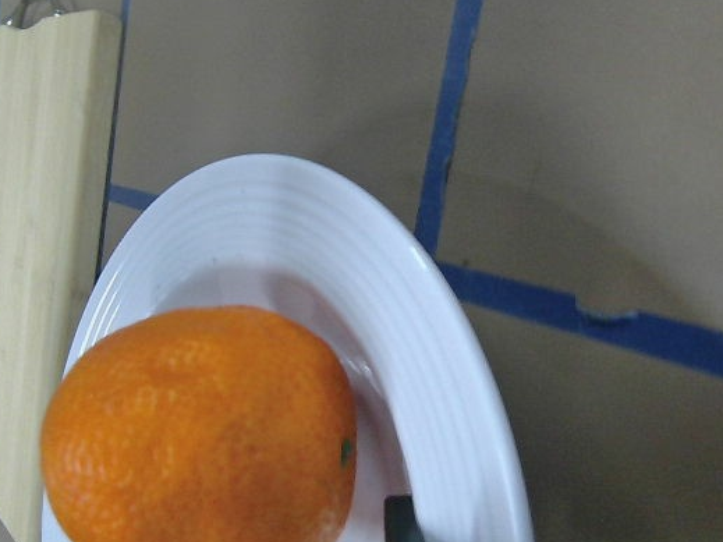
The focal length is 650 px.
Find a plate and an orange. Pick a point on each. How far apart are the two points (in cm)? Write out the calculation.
Plate: at (273, 231), depth ≈ 17.0 cm
Orange: at (199, 434), depth ≈ 15.1 cm
Offset across the image ≈ 5.1 cm
Depth offset = 17.0 − 15.1 = 1.9 cm
Distance = √(offset across the image² + depth offset²) = √(5.1² + 1.9²) = 5.4 cm
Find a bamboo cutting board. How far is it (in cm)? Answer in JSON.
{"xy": [41, 82], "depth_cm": 39.6}
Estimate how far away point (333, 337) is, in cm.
16.5
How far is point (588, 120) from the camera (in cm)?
16.8
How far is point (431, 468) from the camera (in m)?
0.133
